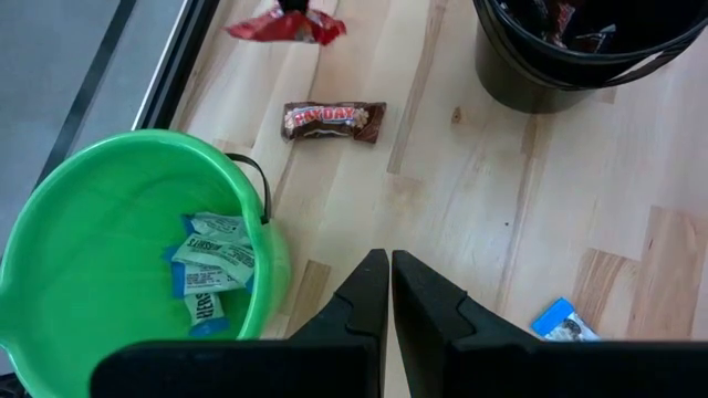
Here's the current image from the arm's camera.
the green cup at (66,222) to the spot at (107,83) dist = 60 inches
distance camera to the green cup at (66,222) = 9 inches
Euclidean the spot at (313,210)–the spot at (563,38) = 10 inches
